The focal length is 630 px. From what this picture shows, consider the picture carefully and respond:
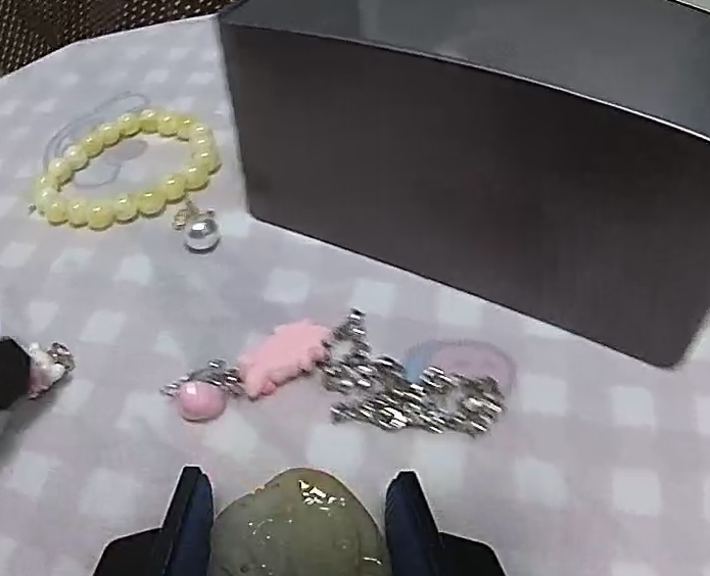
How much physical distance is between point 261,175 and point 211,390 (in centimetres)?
6.8

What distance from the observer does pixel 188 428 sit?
0.146 meters

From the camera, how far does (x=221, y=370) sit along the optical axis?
0.158 m

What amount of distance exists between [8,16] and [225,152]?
2.439ft

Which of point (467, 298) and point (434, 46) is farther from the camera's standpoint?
point (434, 46)

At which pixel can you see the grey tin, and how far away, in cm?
(501, 178), 14.3 cm

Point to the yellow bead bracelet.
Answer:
(124, 173)

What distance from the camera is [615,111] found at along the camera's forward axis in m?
0.117

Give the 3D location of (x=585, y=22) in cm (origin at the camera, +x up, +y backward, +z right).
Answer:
(9.0, -19.0, 7.9)

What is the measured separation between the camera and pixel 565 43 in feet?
0.652

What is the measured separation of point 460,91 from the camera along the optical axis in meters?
0.133

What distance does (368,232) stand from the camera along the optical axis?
0.583ft

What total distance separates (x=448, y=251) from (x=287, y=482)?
77 millimetres

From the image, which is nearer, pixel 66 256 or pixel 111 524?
pixel 111 524

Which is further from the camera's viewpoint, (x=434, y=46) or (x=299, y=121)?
(x=434, y=46)

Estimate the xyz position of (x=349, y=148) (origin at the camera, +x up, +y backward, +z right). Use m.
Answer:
(0.036, -0.159, -0.001)

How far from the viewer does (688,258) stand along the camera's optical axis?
0.130 m

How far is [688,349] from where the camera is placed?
0.493ft

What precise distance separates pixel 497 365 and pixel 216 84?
18.0 cm
